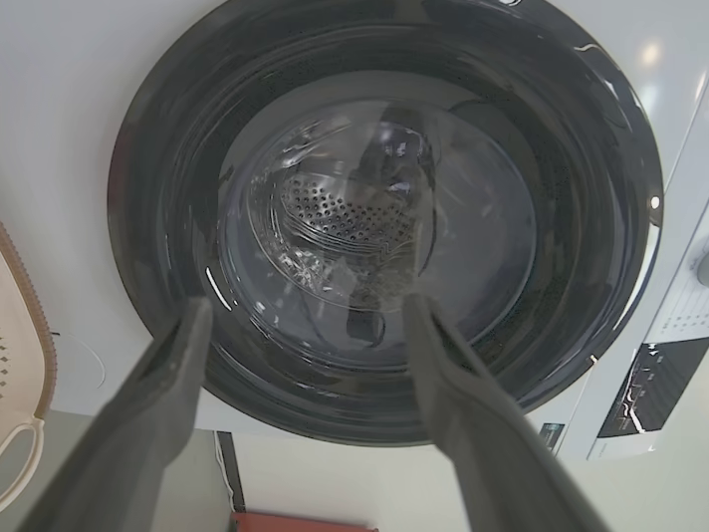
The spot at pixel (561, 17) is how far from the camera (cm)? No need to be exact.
The depth is 34 centimeters.
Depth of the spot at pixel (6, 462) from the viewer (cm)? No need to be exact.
46 centimeters, roughly.
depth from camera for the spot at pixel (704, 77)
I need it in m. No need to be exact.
Around 0.38 meters.
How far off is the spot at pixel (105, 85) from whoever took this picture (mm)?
It's about 401 millimeters away.
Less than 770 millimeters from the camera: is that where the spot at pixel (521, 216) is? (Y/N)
Y
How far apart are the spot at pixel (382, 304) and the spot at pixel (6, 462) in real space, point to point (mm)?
Approximately 423 millimeters.
